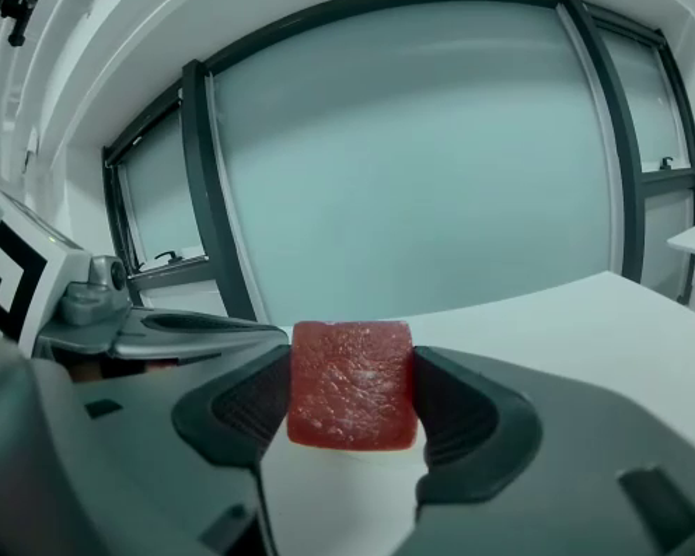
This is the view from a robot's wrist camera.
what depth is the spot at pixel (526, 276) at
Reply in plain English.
Along the camera's viewing axis, the spot at pixel (526, 276) is 25.0 inches out.
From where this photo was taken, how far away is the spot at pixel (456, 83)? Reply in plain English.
The depth of the spot at pixel (456, 83) is 18.4 inches.
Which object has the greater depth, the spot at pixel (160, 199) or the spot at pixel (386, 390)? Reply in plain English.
From the camera's viewpoint, the farther of the spot at pixel (160, 199) and the spot at pixel (386, 390) is the spot at pixel (160, 199).
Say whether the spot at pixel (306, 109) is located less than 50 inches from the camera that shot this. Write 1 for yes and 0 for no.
1
